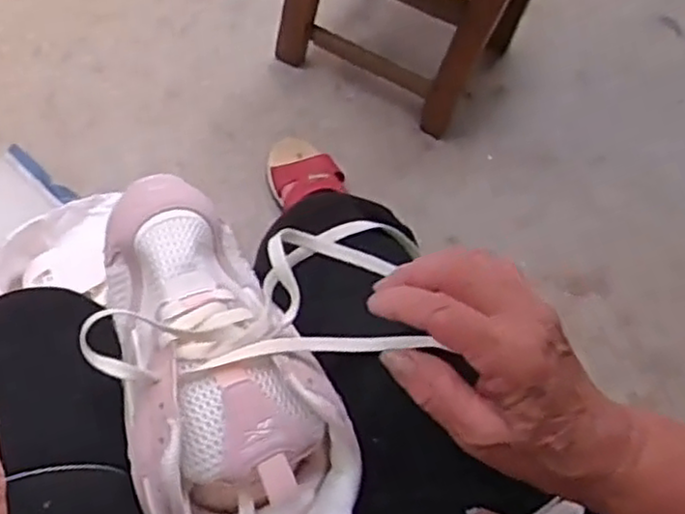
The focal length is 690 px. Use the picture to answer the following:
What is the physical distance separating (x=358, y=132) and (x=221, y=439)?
2.246 ft

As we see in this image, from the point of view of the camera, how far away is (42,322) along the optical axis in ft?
1.274

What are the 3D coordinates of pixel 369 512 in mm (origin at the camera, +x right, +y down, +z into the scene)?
(12, 140, 404)

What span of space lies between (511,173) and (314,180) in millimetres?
319

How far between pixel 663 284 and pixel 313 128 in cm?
52.1

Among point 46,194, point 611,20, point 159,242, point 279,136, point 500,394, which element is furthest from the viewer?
point 611,20

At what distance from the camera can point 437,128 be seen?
1001 mm

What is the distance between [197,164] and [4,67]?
1.087 ft

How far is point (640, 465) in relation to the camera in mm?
324

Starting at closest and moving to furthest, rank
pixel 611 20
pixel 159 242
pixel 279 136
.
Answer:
pixel 159 242 < pixel 279 136 < pixel 611 20

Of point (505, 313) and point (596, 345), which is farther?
point (596, 345)

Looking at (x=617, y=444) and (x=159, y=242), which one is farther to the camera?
(x=159, y=242)

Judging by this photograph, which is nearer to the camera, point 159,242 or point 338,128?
point 159,242

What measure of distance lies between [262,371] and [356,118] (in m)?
0.672

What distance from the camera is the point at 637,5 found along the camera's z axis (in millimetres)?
1210

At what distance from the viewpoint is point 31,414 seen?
355 mm

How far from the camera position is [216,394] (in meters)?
0.362

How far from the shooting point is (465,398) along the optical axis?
0.327m

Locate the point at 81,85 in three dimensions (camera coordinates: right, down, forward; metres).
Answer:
(-0.383, -0.251, 0.960)

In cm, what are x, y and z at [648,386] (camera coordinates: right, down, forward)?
(36.2, 15.2, 91.3)

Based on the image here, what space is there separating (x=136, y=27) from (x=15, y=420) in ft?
2.609

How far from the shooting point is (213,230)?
0.411 metres

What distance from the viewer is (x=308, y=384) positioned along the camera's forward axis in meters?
0.373
